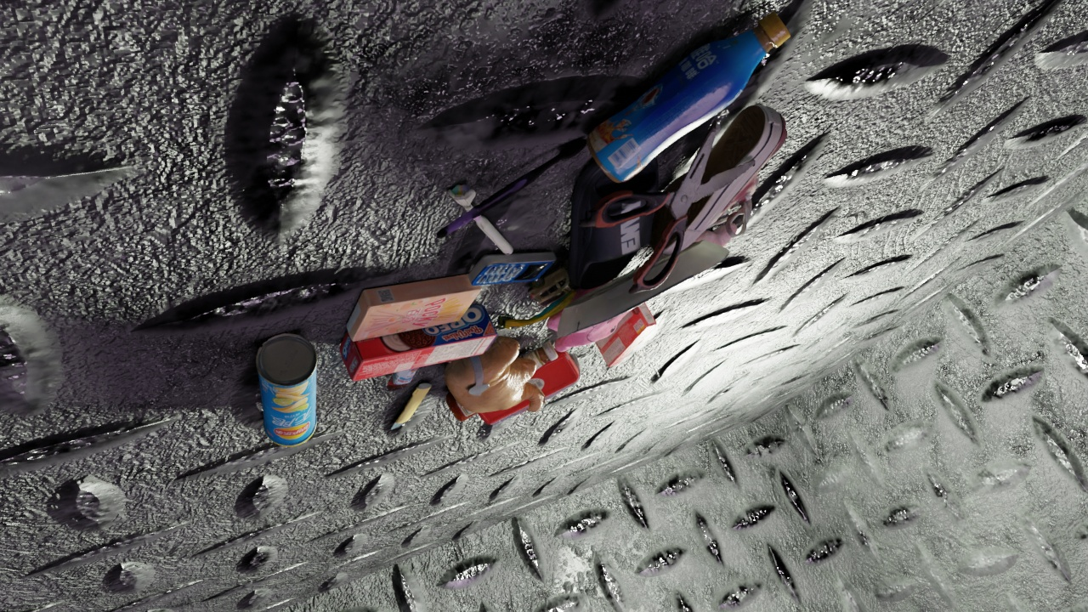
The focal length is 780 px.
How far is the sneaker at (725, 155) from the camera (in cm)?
98.7
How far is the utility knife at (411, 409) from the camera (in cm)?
133.2
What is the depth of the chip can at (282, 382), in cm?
99.9
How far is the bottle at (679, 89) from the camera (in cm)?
78.2
